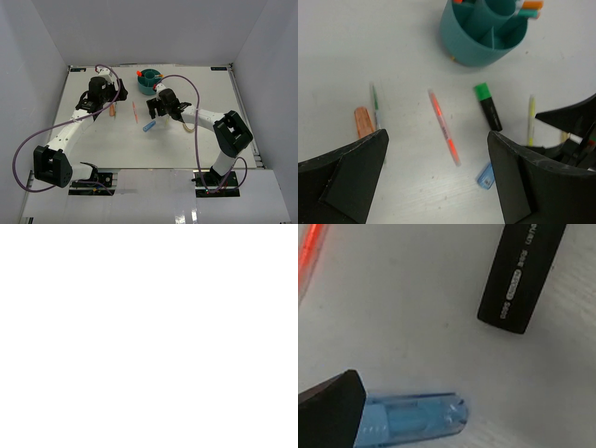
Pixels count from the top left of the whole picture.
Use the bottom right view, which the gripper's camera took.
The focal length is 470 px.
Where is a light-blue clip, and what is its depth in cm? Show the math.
Pixel: (408, 418)
Endpoints: (410, 395), (411, 442)
Span in the image = √((411 − 410)² + (442 − 395)²) = 47 px
Real span ≈ 2.3 cm
Depth = focal length × real span ÷ span in the image = 470 × 2.3 ÷ 47 = 23.0 cm
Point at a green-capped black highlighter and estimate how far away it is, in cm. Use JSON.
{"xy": [536, 269], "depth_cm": 21.4}
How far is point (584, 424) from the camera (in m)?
0.23
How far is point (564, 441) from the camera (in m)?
0.23
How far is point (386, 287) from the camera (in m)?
0.23
